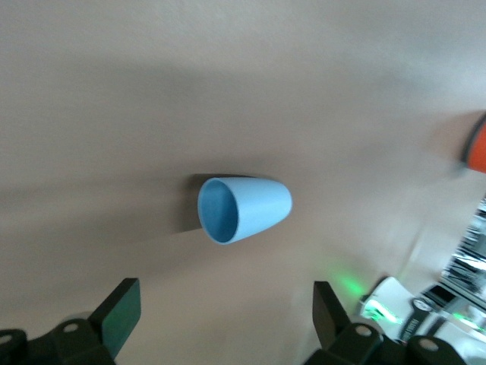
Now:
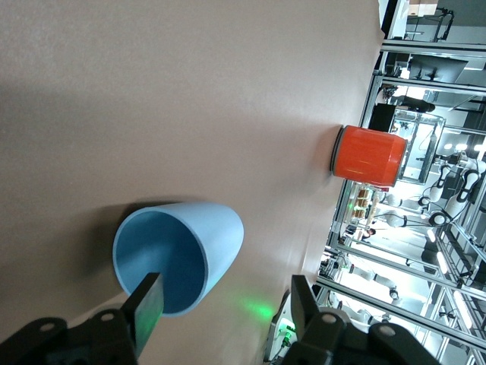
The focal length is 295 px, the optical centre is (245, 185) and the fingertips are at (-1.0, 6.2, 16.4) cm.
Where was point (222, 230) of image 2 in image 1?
[260, 200]
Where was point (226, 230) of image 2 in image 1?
[265, 200]
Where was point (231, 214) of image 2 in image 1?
[280, 190]
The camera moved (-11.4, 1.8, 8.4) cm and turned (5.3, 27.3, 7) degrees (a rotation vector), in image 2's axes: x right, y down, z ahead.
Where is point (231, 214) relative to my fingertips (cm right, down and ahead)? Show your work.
Same point in image 1: (280, 190)
Lens distortion: small
Corrected for the turn = (280, 190) rotated by (-5.3, -27.3, -7) degrees = (137, 224)
Parallax in x = 137 - 231 = -94 px
Pixels from centre = 137 - 245 = -108 px
Depth = (focal length * move right - pixels from centre * move ahead) / parallax = (295 * (-11.4) - (-108) * 8.4) / (-94) = (-3363 - (-907.2)) / (-94) = -2455.8 / (-94) = 26.1 cm
Right of the camera = (x - centre x) * depth / focal length = (231 - 245) * 26.1 / 295 = -1.2 cm
Down from the camera = (y - centre y) * depth / focal length = (214 - 185) * 26.1 / 295 = 2.6 cm
Offset = (right, down, depth) - fingertips = (-1.2, 2.6, 26.1) - (-1.0, 6.2, 16.4) = (-0.2, -3.6, 9.7) cm
Would closing now pinch that exact spot? no
